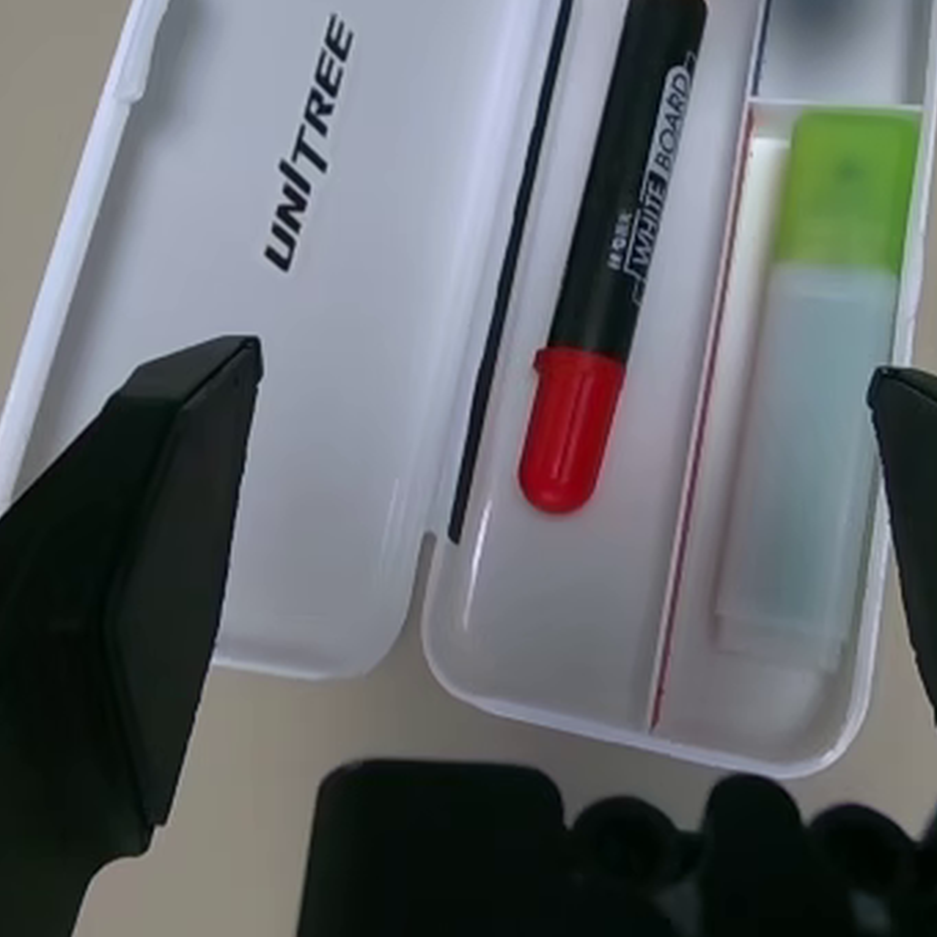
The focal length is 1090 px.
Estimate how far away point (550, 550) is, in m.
0.225
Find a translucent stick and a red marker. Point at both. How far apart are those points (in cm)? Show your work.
Translucent stick: pixel (784, 487), depth ≈ 21.6 cm
Red marker: pixel (619, 251), depth ≈ 23.2 cm
Difference in the image plane ≈ 5.8 cm
Depth difference = 23.2 - 21.6 = 1.6 cm
Straight-line distance = √(difference in the image plane² + depth difference²) = √(5.8² + 1.6²) = 6.0 cm
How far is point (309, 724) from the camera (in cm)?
23.0
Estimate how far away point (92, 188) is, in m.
0.179
